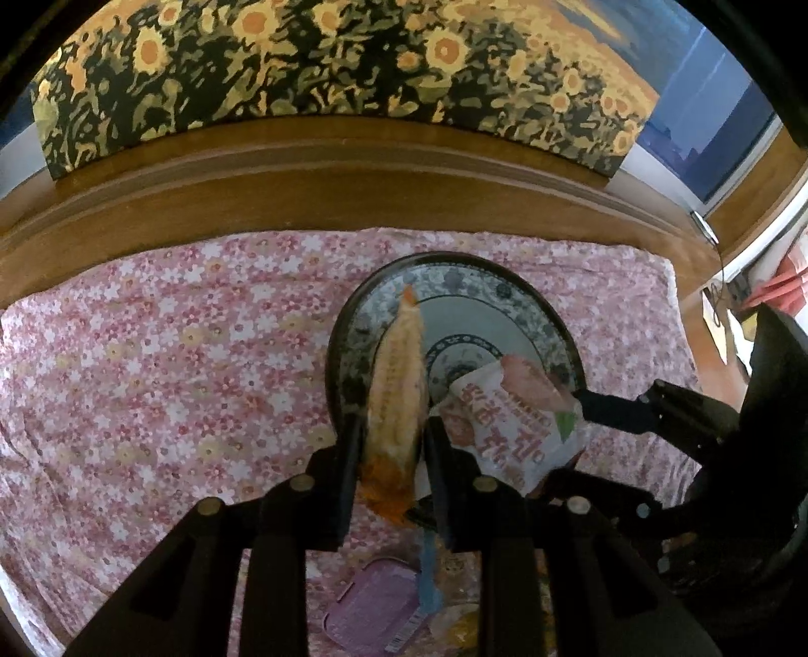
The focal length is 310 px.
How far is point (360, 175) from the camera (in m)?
0.154
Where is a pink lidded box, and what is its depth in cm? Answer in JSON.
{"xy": [374, 607], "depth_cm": 10.8}
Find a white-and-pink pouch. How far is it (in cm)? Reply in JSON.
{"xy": [510, 415], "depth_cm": 14.0}
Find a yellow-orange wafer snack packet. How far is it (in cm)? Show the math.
Position in the image: (399, 384)
Edge pixels: (366, 400), (427, 408)
Size in pixels = sqrt((427 - 366)^2 + (408 - 400)^2) = 62 px
Actual size: about 2.5 cm
Depth = focal length * actual size / size in pixels = 310 * 2.5 / 62 = 12.5 cm
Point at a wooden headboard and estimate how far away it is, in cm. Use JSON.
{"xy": [354, 172], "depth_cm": 15.1}
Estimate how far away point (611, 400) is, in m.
0.139
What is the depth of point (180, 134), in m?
0.122
